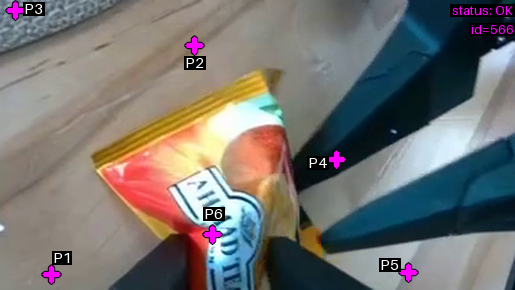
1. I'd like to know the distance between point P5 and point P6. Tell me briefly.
The Euclidean distance from point P5 to point P6 measures 5.1 in.
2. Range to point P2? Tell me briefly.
The camera is separated from point P2 by 4.7 in.
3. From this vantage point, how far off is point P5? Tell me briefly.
From where the picture was taken, point P5 is about 7.6 in away.
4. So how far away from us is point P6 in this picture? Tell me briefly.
The distance between the lens and point P6 is 3.7 in.
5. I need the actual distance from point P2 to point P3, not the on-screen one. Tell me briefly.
The estimated distance from point P3 to point P2 is 1.9 in.
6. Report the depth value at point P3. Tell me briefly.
From the viewpoint of this photo, point P3 is 3.3 in away.
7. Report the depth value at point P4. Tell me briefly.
In this image, the depth of point P4 is roughly 5.5 in.
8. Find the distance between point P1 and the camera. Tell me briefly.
Point P1 is at a depth of 3.3 in.
